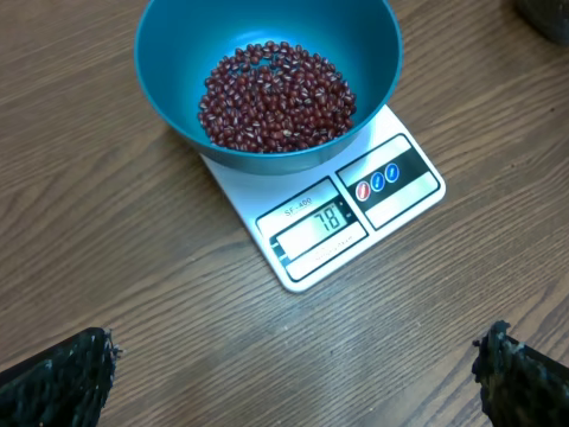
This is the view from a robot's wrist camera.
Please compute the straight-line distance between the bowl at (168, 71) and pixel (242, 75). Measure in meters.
A string stretched from the bowl at (168, 71) to pixel (242, 75) would measure 0.06 meters.
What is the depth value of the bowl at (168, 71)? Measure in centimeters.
In camera coordinates, the bowl at (168, 71) has a depth of 27 centimeters.
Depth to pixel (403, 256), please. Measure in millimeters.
Measured from the camera, pixel (403, 256) is 299 millimeters away.
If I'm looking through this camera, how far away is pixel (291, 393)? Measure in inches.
The z-distance from the camera to pixel (291, 393) is 11 inches.
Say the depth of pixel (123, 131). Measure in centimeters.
From the viewpoint of this photo, pixel (123, 131) is 34 centimeters away.
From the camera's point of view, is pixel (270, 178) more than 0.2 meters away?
Yes
